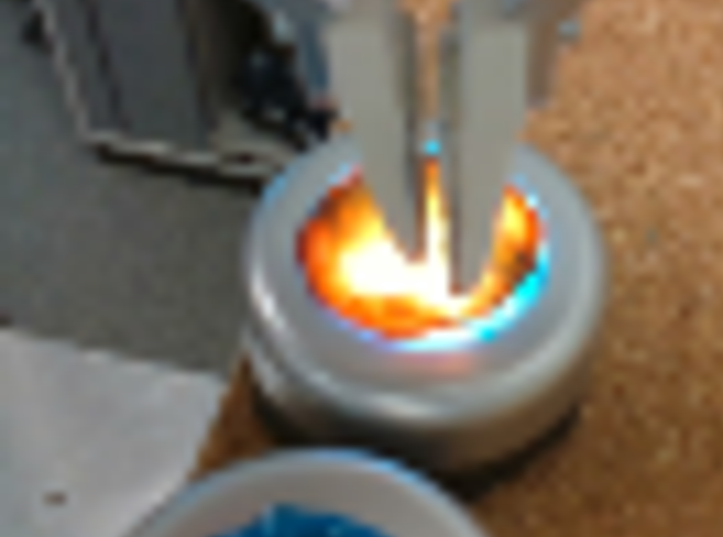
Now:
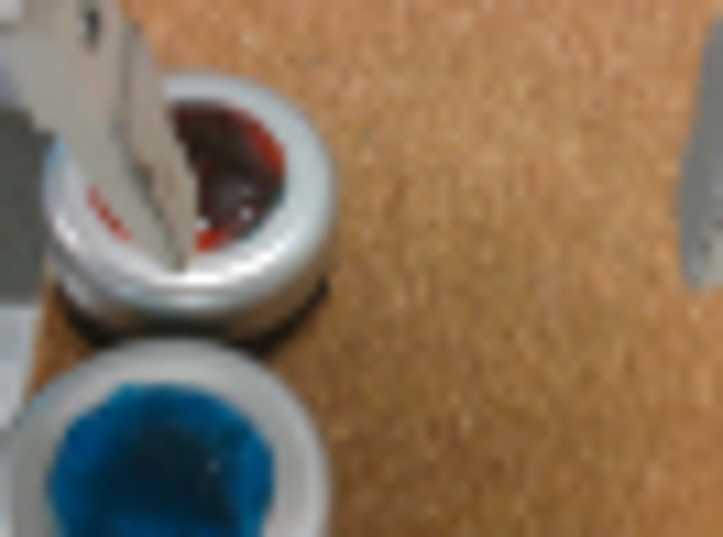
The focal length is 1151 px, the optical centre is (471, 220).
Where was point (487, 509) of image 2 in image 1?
out of view
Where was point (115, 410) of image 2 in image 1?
[266, 532]
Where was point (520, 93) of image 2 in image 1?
out of view
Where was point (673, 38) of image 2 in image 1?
out of view
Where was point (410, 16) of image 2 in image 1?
out of view
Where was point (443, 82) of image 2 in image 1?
out of view
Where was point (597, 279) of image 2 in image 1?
out of view
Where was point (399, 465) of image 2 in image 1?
out of view
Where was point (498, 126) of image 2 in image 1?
out of view
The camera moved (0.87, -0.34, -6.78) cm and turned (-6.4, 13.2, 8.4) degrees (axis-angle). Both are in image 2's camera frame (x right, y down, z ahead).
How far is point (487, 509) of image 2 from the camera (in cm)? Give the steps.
Match in image 1: out of view, so can't triangulate
Estimated depth ≈ 27.8 cm
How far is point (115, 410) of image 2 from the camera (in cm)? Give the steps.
Match in image 1: (266, 532)
Lens distortion: small
Corrected for the turn = (266, 532) rotated by (6.4, -13.2, -8.4) degrees = (28, 460)
Parallax in x = 28 - 115 = -87 px
Pixels from centre = 28 - 471 = -443 px
Depth = (focal length * move right - pixels from centre * move ahead) / parallax = (1151 * 0.87 - (-443) * (-6.78)) / (-87) = (1001.37 - 3003.54) / (-87) = -2002.17 / (-87) = 23.0 cm
